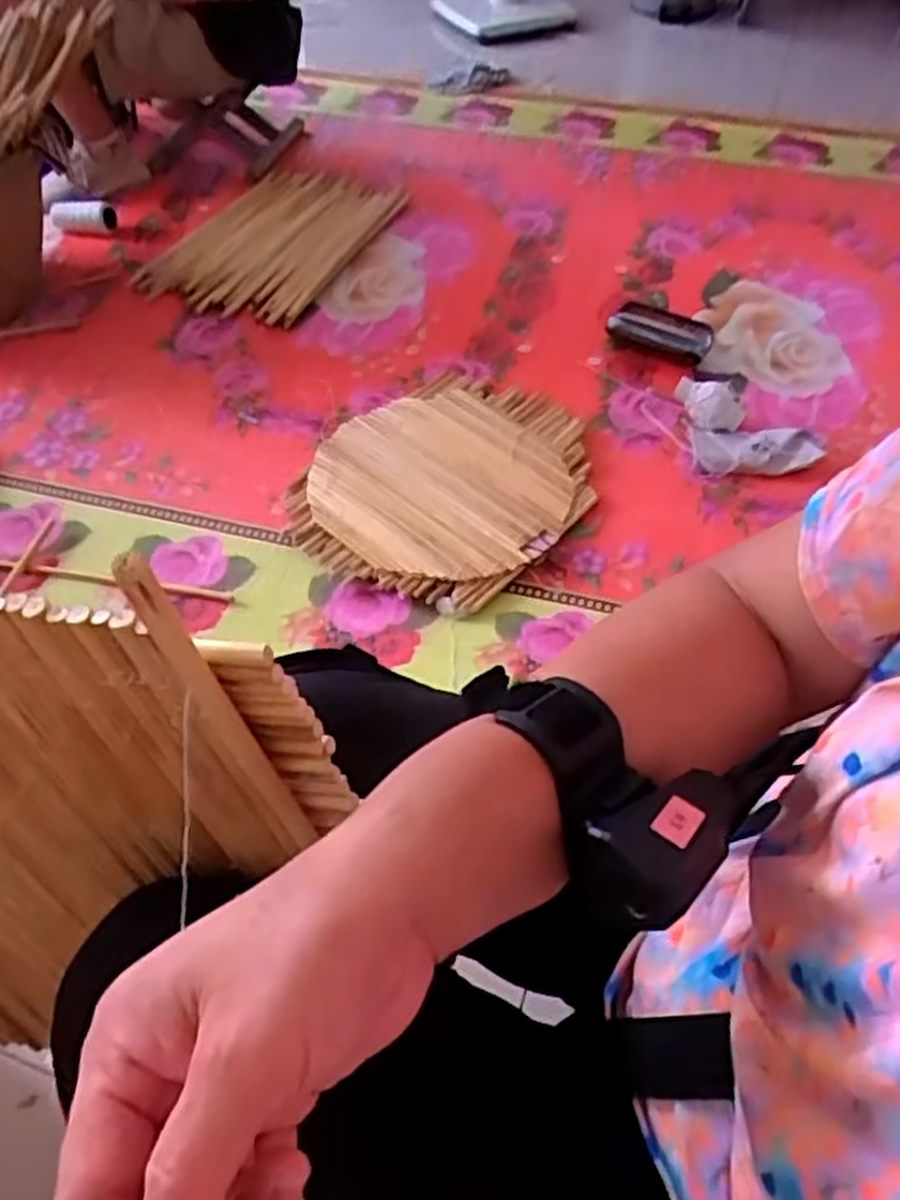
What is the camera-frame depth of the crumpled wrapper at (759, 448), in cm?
116.6
